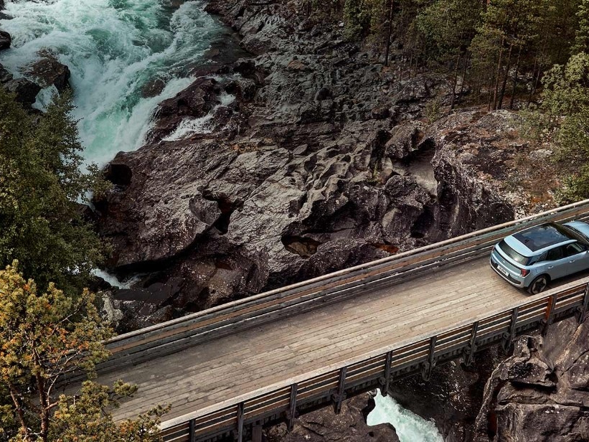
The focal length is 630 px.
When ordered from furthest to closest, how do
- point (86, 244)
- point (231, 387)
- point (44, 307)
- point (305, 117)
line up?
point (305, 117), point (86, 244), point (231, 387), point (44, 307)

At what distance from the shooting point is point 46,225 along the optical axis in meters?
24.3

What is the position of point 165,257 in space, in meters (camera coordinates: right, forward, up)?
(-7.88, 39.27, -2.27)

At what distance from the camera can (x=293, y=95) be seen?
55.1 metres

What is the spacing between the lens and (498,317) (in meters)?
21.6

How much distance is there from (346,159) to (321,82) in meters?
14.7

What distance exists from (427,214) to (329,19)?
39232 millimetres

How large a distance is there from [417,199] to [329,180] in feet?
19.5

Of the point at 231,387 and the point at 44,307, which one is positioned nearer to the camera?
the point at 44,307

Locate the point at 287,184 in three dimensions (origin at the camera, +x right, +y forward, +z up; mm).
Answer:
(-439, 42333, 2490)

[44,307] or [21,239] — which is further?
[21,239]

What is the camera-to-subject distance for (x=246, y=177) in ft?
144

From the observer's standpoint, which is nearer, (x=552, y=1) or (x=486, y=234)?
(x=486, y=234)

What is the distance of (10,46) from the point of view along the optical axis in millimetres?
59297

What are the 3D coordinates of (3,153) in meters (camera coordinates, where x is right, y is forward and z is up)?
(-10.89, 24.49, 2.55)

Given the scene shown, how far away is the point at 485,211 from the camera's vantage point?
3544 cm

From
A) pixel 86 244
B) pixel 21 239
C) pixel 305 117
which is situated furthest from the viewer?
pixel 305 117

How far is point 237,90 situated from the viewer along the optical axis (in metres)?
57.4

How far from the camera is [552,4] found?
39480mm

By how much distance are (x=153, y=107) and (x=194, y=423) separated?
4182cm

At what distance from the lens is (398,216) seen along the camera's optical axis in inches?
1563

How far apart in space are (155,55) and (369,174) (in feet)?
103

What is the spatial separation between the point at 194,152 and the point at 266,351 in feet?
92.2
